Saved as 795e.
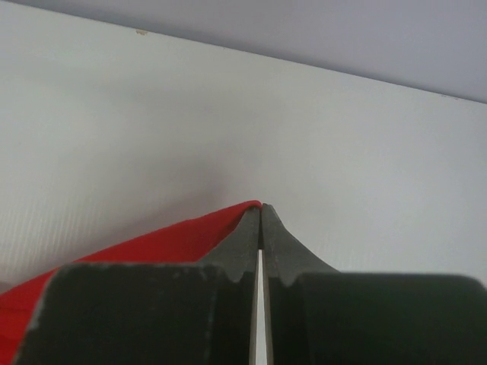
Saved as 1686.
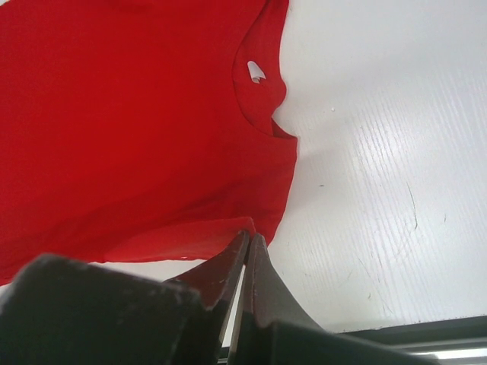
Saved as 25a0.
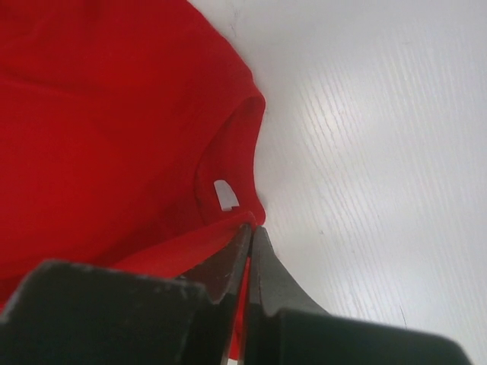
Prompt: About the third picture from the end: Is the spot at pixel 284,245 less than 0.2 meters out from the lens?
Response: yes

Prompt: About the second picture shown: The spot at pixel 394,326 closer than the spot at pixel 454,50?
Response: no

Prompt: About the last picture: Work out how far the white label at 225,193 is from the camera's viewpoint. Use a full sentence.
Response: The range from the camera to the white label at 225,193 is 0.280 meters.

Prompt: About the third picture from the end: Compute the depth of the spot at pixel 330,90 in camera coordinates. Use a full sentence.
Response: The camera is separated from the spot at pixel 330,90 by 0.289 meters.

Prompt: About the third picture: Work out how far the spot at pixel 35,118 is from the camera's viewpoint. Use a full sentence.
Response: The camera is separated from the spot at pixel 35,118 by 0.268 meters.

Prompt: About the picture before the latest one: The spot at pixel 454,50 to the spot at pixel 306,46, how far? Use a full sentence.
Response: In the real scene, the spot at pixel 454,50 and the spot at pixel 306,46 are separated by 0.157 meters, point to point.

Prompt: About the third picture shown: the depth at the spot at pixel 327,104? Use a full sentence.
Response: The spot at pixel 327,104 has a depth from the camera of 0.267 meters.

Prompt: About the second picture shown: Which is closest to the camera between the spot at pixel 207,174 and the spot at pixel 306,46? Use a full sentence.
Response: When the spot at pixel 207,174 and the spot at pixel 306,46 are compared by distance to the camera, the closer is the spot at pixel 306,46.

